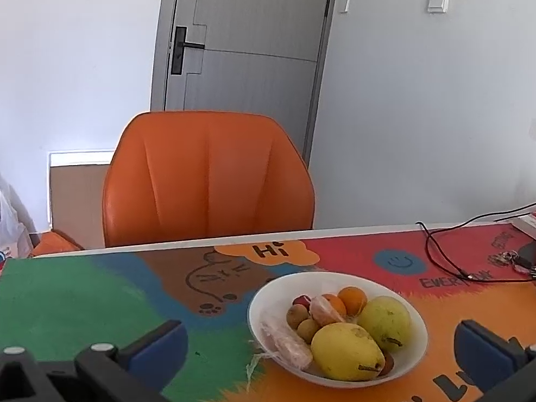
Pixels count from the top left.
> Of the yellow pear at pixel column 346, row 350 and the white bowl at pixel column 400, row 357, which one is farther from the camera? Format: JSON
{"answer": "white bowl"}
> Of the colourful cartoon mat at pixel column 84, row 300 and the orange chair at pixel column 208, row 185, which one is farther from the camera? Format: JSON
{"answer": "orange chair"}
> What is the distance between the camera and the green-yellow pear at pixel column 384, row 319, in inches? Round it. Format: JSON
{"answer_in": 16}
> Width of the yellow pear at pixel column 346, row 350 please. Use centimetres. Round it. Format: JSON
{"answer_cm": 7}
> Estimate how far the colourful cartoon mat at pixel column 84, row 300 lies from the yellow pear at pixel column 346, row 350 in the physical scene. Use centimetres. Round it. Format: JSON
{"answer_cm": 33}
